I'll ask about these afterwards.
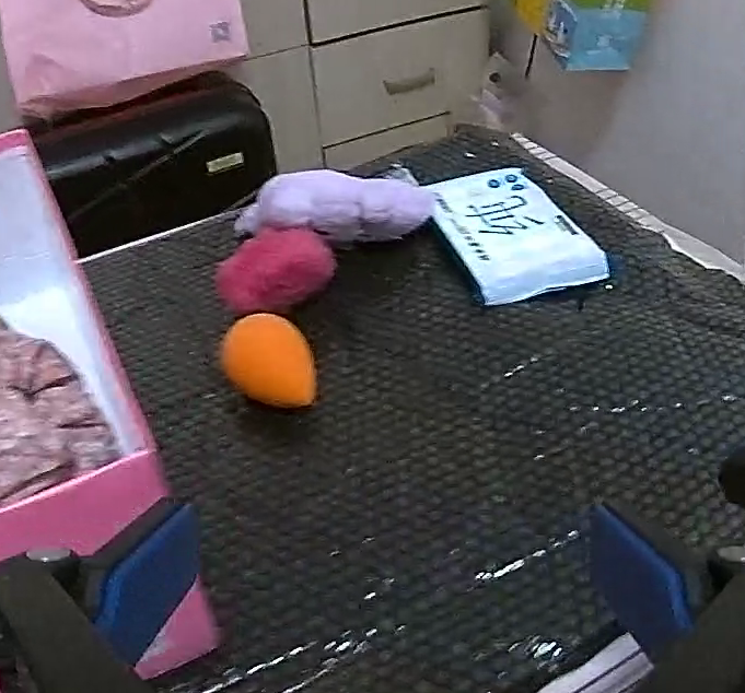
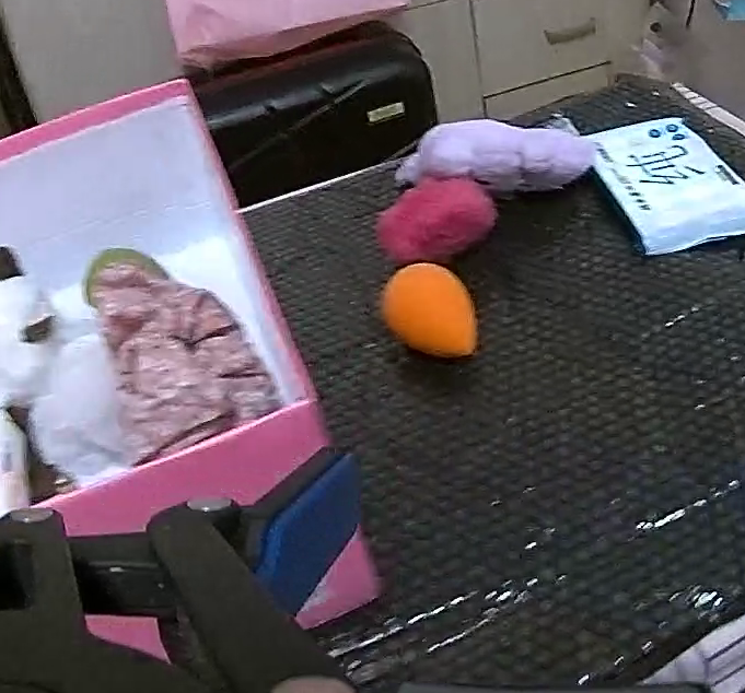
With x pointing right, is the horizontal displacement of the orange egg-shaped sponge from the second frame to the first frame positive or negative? negative
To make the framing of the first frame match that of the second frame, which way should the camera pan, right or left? left
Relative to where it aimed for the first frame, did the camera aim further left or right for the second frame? left
